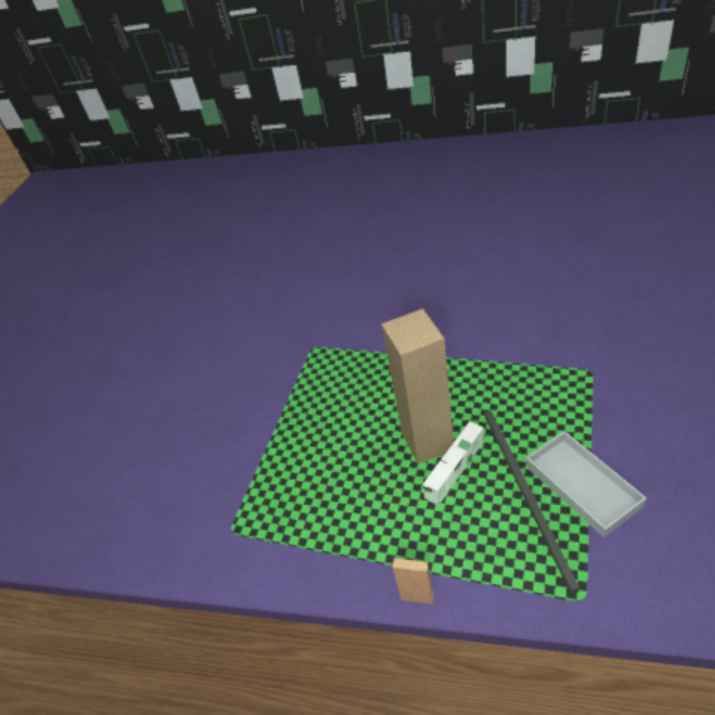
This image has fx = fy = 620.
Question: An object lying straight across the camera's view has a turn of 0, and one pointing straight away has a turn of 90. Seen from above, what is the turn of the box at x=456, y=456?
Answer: Approximately 53 degrees.

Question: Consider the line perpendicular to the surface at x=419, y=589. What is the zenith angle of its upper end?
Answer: Approximately 90 degrees.

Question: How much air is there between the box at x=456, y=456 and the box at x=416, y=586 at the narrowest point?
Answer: Approximately 0.112 metres.

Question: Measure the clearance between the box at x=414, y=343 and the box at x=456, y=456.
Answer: Approximately 0.006 metres.

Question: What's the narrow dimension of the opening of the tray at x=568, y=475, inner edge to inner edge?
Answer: Approximately 0.060 metres.

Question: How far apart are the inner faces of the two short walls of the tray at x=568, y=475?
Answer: Approximately 0.119 metres.

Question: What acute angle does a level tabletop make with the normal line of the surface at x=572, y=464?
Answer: Approximately 90 degrees.

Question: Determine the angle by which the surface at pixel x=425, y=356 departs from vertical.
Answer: Approximately 0 degrees.

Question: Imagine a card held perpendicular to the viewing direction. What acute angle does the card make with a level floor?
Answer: Approximately 46 degrees.

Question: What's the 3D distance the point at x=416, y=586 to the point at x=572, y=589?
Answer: Approximately 0.164 metres.

